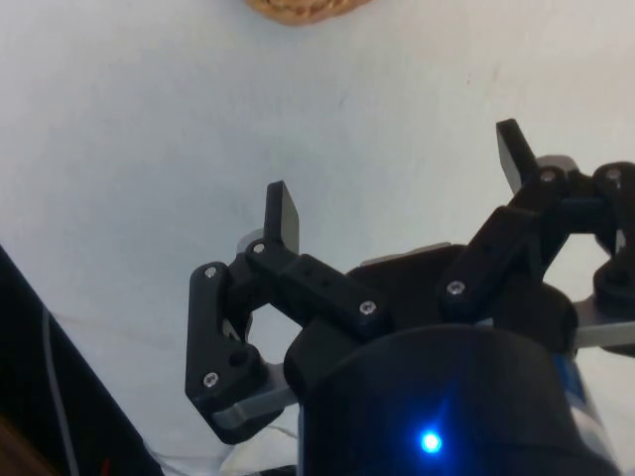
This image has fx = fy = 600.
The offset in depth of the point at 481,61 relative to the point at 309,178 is -7 centimeters.
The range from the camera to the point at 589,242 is 49 centimeters.
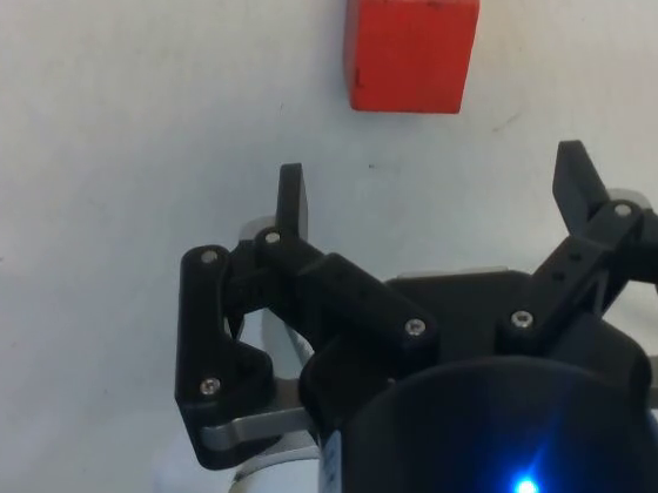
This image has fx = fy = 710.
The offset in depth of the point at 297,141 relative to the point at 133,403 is -13 centimeters.
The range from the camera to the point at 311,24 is 34 centimeters.
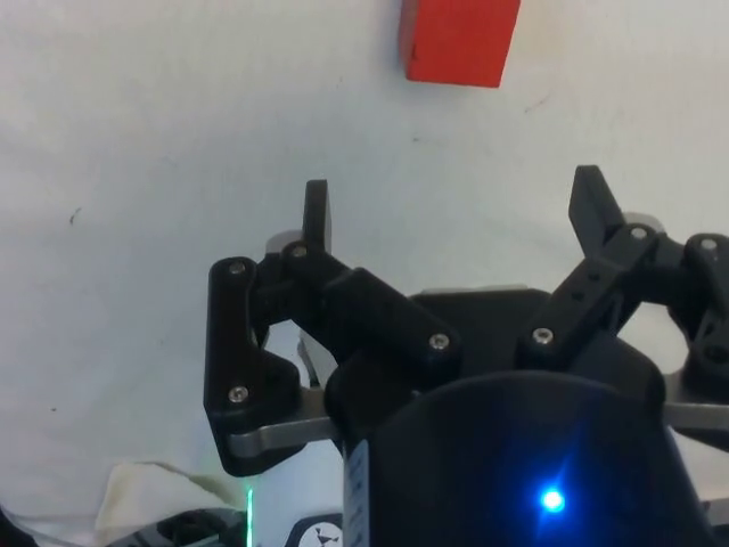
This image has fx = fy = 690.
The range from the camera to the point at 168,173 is 44 centimeters.
